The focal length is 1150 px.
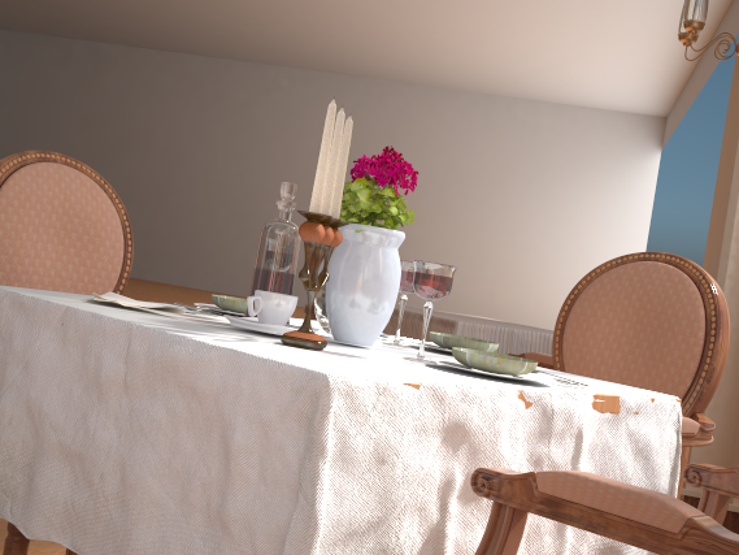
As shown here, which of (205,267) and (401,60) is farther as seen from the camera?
(205,267)

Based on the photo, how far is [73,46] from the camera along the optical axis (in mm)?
20273

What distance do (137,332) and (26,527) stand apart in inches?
12.8

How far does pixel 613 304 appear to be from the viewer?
8.02 ft

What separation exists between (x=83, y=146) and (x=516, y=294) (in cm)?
799

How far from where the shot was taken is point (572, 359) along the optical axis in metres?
2.48

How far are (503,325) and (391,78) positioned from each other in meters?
15.4

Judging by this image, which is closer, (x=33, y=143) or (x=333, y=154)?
(x=333, y=154)

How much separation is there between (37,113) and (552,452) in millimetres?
20070

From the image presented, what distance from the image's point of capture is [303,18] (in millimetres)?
15443

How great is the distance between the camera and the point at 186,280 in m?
19.8

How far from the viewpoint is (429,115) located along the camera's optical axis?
19205mm

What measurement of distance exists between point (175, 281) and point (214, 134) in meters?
2.62

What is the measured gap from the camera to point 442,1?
1327cm

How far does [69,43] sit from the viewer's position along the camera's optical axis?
20292mm

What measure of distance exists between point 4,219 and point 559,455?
1.27 m

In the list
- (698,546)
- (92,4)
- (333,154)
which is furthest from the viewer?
(92,4)

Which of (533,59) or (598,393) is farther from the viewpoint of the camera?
(533,59)

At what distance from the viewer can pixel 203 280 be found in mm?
19794

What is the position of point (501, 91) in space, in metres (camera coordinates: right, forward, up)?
(2.15, 18.62, 3.02)

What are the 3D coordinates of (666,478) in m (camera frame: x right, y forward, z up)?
(0.45, 1.75, -0.30)

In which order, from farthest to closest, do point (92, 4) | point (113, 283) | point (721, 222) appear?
1. point (92, 4)
2. point (721, 222)
3. point (113, 283)

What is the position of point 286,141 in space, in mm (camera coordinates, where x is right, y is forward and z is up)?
(-1421, 19592, 2332)
